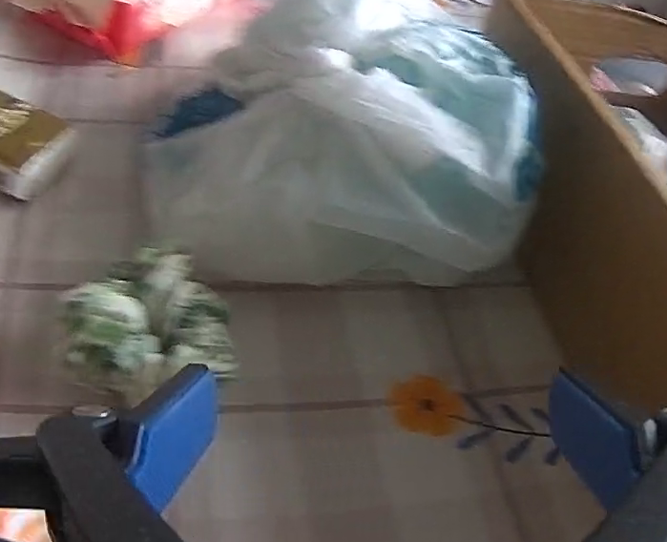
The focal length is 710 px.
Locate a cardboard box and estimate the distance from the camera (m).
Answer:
(624, 246), 0.315 m

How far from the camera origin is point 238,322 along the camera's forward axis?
35.1cm

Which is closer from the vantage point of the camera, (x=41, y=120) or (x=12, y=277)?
(x=12, y=277)

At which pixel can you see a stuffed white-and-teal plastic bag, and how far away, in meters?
(358, 154), 0.332 meters

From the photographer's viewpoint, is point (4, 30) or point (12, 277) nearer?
point (12, 277)

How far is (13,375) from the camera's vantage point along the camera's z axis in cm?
29.9

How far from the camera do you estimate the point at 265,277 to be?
355mm

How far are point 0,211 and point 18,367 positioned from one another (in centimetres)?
10.7

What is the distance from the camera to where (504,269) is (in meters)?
0.408

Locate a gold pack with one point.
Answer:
(0, 136)

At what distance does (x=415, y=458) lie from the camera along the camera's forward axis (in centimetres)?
31.3

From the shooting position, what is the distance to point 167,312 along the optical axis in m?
0.312

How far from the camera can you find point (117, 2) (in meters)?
0.464

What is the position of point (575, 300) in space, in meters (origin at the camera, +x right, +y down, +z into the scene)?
(0.126, 0.016, 0.357)

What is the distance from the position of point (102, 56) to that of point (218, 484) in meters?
0.342

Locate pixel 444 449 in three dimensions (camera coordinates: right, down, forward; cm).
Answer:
(5.0, 8.3, 31.9)

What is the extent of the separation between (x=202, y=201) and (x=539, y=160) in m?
0.169

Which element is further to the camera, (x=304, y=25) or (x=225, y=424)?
(x=304, y=25)

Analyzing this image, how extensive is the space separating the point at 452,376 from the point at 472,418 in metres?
0.026

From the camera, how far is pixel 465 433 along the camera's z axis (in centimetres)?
32.6

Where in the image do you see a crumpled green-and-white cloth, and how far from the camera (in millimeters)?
(141, 316), 305 millimeters
